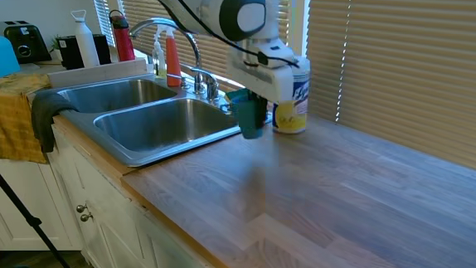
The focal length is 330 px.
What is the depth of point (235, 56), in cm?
75.1
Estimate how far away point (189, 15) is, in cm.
59.4
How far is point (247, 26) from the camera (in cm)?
57.2
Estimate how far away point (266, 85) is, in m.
0.697
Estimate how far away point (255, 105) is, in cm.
77.7
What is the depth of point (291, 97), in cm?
68.5
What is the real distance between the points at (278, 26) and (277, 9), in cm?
3.4
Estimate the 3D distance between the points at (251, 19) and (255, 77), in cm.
15.7
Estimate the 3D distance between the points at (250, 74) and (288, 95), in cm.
11.4
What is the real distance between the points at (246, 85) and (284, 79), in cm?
13.4
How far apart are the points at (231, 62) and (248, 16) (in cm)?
21.7
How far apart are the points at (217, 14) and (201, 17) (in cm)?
4.2
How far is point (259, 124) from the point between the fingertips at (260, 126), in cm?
2.0
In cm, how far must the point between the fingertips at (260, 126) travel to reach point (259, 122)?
2.4
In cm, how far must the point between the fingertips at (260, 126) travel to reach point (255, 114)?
3.5
